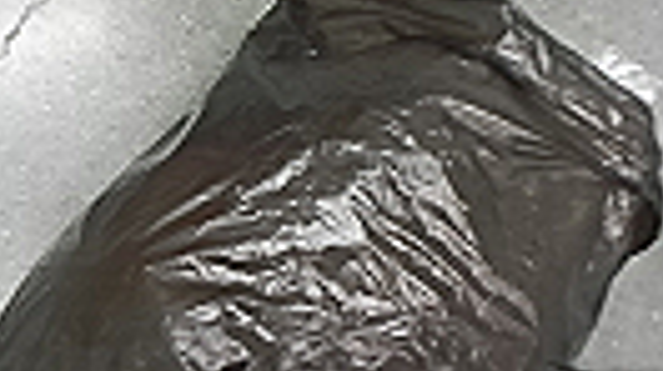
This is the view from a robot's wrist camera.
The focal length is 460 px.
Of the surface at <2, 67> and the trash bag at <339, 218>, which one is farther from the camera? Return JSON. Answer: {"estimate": "surface at <2, 67>"}
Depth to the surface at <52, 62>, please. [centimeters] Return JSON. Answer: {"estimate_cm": 32.1}
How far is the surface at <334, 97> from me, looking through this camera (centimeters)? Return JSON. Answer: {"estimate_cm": 18.8}
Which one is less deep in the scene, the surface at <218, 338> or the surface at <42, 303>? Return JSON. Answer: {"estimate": "surface at <218, 338>"}
